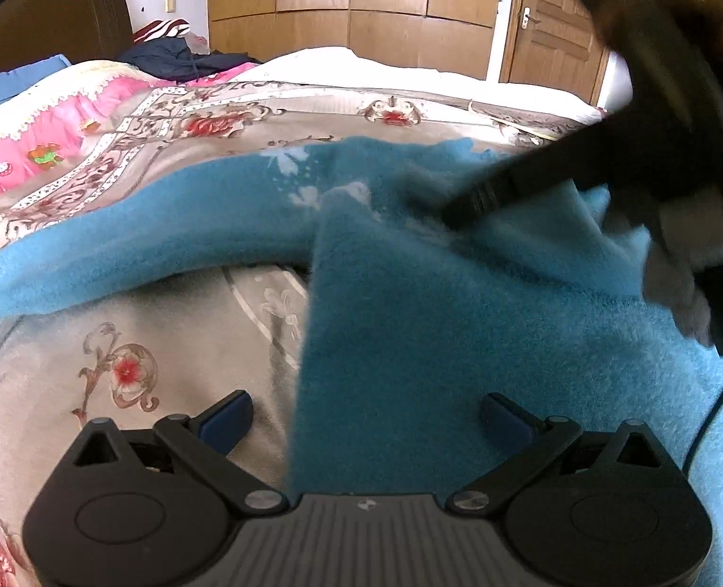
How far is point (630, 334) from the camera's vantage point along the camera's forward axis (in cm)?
16.0

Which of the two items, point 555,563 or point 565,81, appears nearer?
point 555,563

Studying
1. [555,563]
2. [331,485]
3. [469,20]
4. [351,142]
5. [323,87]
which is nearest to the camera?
[555,563]

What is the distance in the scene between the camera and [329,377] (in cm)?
12.7

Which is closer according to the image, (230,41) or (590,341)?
(590,341)

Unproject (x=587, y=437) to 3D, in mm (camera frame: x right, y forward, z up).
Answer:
(63, 78, -39)

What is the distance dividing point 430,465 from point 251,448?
0.067 m

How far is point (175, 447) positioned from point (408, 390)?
3.32 inches

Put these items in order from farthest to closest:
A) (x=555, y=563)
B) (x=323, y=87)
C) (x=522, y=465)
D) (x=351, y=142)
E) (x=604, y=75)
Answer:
1. (x=604, y=75)
2. (x=323, y=87)
3. (x=351, y=142)
4. (x=522, y=465)
5. (x=555, y=563)

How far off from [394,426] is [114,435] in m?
0.091

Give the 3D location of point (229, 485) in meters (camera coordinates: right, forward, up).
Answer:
(-0.027, 0.060, -0.038)

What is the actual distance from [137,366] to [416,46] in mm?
2008

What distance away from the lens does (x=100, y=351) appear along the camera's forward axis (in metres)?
0.135

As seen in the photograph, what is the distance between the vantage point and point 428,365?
0.437 feet

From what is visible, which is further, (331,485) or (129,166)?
(129,166)

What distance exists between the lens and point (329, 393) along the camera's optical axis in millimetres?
124

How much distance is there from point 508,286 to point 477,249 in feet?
0.094

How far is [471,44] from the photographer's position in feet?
4.972

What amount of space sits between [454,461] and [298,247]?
0.127 metres

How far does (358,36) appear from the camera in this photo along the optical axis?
150.7 cm

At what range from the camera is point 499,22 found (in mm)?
1509

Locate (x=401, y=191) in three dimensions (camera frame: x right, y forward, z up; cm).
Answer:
(2.6, 21.9, 6.6)

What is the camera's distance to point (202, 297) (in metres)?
0.169
